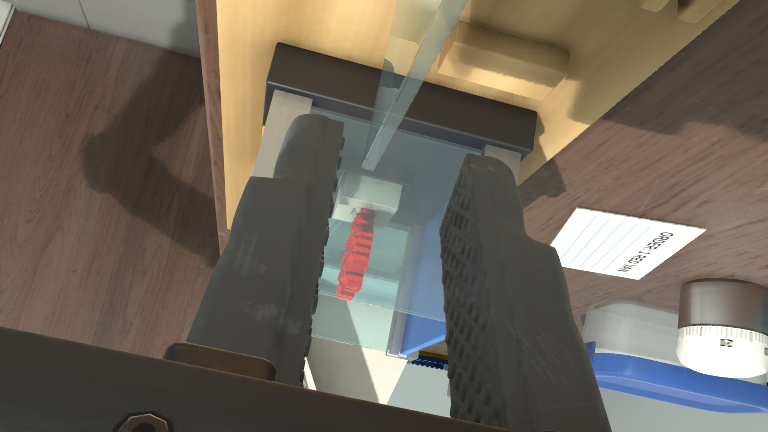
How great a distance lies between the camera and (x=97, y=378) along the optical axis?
61mm

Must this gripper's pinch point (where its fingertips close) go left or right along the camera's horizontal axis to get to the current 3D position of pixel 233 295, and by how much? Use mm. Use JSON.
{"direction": "left", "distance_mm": 22}

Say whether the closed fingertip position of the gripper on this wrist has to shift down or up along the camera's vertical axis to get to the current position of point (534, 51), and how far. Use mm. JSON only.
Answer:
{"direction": "up", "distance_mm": 52}

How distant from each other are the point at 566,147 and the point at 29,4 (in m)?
1.903

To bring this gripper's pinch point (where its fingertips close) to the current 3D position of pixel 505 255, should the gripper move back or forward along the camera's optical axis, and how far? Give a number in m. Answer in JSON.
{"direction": "back", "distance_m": 0.035}

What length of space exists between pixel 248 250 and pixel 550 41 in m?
0.192

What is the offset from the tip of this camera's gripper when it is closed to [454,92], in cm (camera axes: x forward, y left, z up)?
(15.5, -2.8, 4.4)

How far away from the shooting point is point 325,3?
267mm

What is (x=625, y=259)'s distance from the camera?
50.4cm

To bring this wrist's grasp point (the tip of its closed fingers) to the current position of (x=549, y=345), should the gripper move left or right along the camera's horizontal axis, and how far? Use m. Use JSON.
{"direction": "right", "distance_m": 0.021}

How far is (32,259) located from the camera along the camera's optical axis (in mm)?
1746

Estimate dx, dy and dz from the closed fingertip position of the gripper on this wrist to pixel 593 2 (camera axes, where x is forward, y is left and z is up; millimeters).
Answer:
(85, -67, 62)

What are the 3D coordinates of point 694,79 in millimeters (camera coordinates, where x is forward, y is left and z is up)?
(283, -122, 54)

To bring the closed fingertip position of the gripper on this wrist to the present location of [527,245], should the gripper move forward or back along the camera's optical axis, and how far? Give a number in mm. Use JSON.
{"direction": "back", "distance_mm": 31}

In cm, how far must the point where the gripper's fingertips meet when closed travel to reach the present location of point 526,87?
14.2

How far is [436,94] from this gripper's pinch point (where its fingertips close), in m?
0.161

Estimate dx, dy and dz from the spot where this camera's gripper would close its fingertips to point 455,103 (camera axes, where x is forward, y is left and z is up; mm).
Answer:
(154, -28, 40)

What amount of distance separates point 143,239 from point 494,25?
1683 mm

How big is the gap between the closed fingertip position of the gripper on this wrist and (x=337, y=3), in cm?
13.4

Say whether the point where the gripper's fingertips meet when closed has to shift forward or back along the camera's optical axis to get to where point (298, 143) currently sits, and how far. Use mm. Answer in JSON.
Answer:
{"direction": "back", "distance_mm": 21}
